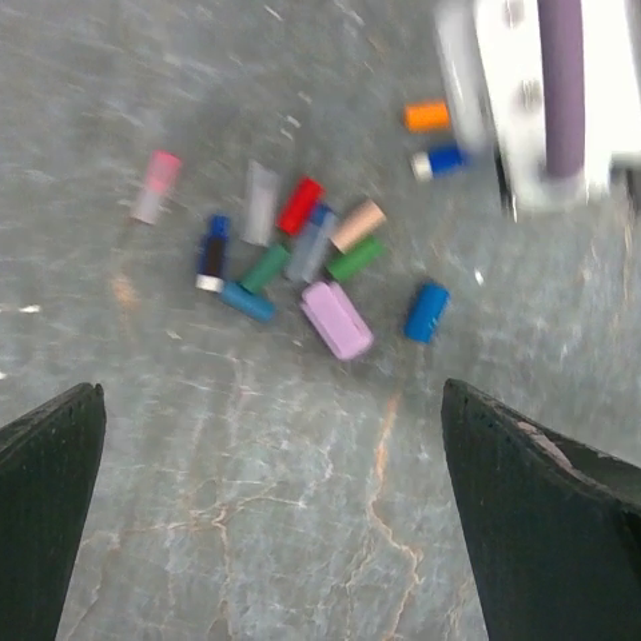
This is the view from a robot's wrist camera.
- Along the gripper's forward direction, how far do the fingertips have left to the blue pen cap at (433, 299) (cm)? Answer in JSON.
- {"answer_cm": 12.4}
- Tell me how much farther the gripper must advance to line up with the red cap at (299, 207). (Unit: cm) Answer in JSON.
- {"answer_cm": 16.3}
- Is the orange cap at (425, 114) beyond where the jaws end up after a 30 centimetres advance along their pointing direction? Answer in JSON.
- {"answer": false}
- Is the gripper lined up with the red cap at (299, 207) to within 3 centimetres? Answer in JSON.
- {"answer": false}
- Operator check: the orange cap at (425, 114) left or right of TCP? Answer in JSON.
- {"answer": "right"}
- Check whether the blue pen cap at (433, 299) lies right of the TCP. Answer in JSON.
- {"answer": true}
